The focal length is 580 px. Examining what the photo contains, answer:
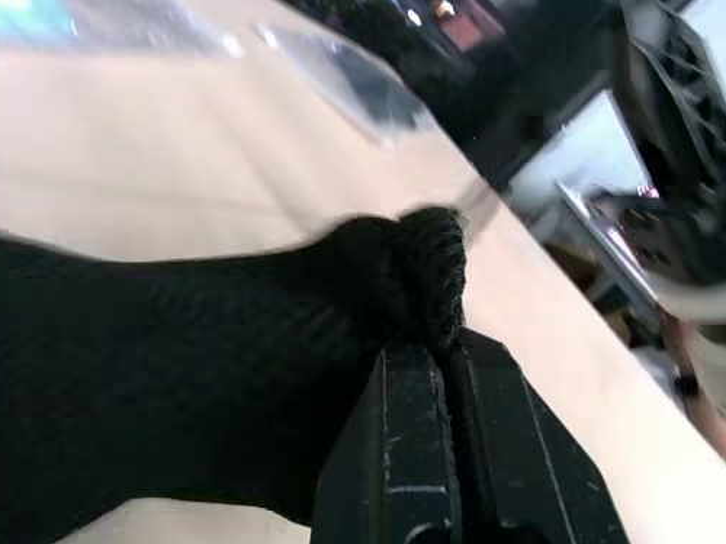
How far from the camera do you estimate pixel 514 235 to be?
69.1 cm

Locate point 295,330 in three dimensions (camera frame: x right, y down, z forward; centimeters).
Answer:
(-1.1, 1.0, 9.7)

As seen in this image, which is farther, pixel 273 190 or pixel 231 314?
pixel 273 190

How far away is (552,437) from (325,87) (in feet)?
1.870

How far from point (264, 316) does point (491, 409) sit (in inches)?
1.79

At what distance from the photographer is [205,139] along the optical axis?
356 mm

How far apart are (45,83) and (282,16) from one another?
436 millimetres

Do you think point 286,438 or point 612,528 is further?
point 286,438

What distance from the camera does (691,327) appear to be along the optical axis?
20.9 cm

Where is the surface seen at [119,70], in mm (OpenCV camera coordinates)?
(-142, -118, 346)

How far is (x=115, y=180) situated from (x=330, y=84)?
0.379 metres

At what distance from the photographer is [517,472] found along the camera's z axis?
61 mm

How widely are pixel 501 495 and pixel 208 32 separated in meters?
0.497

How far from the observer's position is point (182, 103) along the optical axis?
1.210 ft

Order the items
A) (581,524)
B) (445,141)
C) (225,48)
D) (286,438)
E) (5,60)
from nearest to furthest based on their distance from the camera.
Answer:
(581,524) < (286,438) < (5,60) < (225,48) < (445,141)

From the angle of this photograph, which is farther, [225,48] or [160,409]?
[225,48]

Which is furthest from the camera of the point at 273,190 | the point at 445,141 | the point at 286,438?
the point at 445,141

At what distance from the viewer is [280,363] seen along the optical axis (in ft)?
0.313

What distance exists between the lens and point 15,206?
0.720 feet

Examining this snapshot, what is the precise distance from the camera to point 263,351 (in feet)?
0.316

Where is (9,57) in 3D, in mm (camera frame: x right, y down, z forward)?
(-170, -103, 285)

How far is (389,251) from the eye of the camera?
102 millimetres
